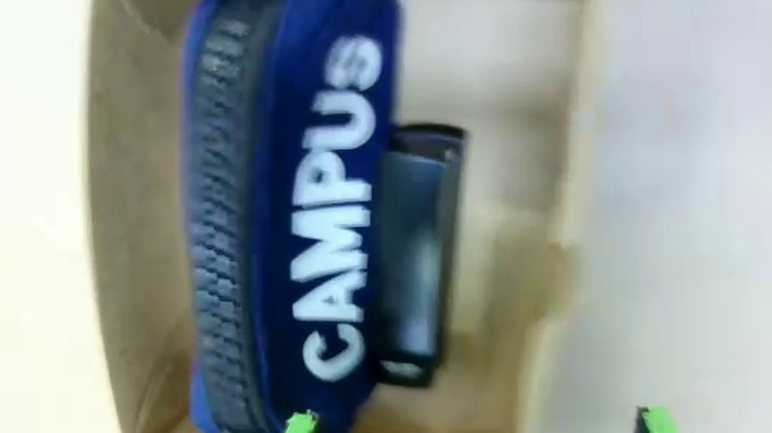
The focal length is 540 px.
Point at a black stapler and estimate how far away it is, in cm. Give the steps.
Pixel: (415, 248)
Opposite edges: (379, 251), (454, 258)
Apparent span = √((454 - 379)² + (258 - 251)²) = 75 px
Real span ≈ 3.1 cm
Depth = focal length · real span / apparent span = 540 · 3.1 / 75 = 22.3 cm
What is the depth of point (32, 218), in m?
0.18
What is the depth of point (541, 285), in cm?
25.8
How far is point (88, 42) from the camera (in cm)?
16.0
